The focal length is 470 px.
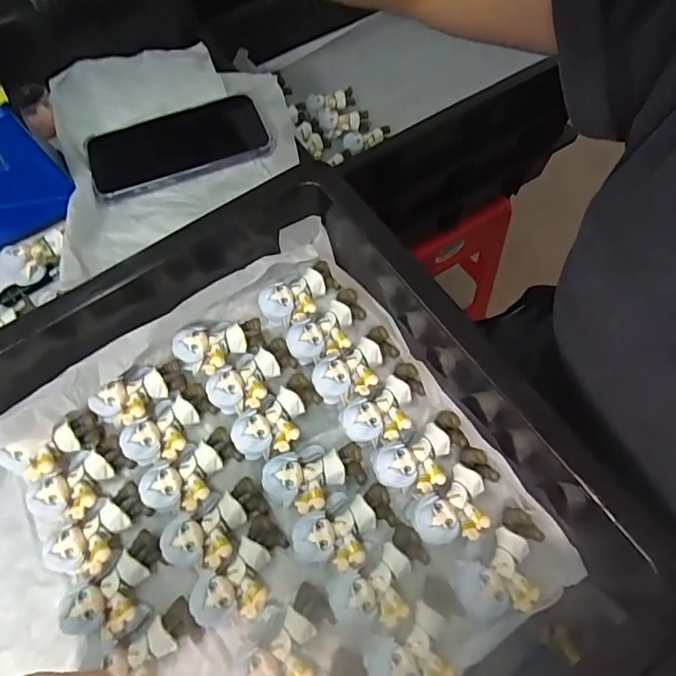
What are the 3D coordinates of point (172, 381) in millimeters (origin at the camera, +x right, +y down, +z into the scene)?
(-117, 30, 331)

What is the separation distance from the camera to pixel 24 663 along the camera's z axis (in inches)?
10.80

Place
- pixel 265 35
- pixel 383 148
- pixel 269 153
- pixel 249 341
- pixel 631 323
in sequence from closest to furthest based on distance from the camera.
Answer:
pixel 631 323 < pixel 249 341 < pixel 269 153 < pixel 383 148 < pixel 265 35

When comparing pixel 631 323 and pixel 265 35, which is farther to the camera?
pixel 265 35

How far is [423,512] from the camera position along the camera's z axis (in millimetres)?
278

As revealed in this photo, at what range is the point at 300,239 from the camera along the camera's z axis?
346 millimetres

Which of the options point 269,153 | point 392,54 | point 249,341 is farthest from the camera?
point 392,54

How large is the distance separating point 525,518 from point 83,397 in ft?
0.910

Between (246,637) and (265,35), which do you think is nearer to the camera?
(246,637)

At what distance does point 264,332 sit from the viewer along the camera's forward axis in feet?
1.171

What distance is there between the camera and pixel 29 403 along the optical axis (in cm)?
28.4

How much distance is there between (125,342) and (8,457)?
0.346 feet

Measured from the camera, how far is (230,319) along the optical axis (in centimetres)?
35.6

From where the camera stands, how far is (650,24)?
8.44 inches

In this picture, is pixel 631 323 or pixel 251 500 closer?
pixel 631 323

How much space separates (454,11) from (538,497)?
12.36 inches

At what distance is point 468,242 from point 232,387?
58.5 centimetres

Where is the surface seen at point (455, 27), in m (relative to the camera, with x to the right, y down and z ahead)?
(0.080, -0.214, 0.323)

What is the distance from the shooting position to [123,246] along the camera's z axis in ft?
1.253

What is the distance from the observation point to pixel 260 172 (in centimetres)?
41.9

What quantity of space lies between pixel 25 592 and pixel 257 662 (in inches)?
6.03

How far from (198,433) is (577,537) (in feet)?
0.786

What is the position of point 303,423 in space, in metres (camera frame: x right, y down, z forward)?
(-0.024, 0.059, 0.324)
